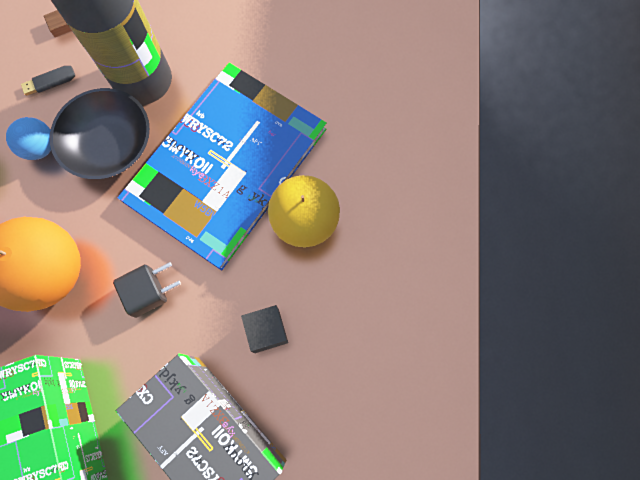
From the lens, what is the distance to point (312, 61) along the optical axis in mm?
553

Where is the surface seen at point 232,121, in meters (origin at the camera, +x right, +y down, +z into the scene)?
(-0.084, -0.114, 0.520)

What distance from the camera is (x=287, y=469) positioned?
453 mm

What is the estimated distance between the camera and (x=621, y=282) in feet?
1.537

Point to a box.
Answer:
[198,427]

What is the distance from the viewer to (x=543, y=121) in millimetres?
675

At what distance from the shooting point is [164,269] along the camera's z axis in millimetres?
483

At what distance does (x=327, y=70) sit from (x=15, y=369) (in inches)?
15.16

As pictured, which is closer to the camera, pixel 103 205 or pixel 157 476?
pixel 157 476

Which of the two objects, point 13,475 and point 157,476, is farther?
point 157,476

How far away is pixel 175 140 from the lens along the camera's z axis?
0.515 metres

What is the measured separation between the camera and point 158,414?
396 millimetres

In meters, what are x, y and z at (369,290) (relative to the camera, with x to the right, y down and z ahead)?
(0.045, 0.046, 0.492)

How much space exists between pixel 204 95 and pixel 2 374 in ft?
0.977

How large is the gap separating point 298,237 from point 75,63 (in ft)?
1.006

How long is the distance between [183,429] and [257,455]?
5.7cm

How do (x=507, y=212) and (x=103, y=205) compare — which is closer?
(x=103, y=205)

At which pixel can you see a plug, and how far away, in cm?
[48,80], 53.9 cm

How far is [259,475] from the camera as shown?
0.385 metres
